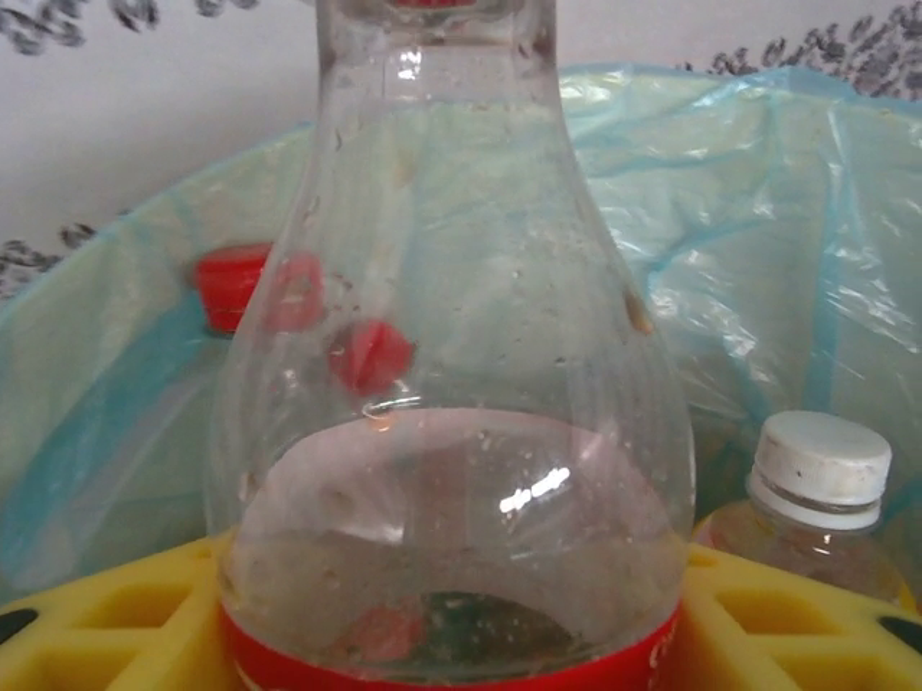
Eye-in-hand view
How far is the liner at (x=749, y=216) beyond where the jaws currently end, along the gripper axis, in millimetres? 102 millimetres
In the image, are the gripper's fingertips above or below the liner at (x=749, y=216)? below
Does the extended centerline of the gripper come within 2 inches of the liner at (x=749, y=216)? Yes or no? no
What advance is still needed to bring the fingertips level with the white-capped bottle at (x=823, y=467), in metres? 0.051 metres
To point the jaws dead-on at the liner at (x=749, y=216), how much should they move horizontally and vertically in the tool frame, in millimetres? right by 89 millimetres, then up by 34 millimetres
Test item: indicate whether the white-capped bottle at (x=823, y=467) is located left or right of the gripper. right
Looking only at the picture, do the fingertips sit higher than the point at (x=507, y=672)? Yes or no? yes
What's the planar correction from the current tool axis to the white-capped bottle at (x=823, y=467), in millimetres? right by 97 millimetres, then down by 21 millimetres
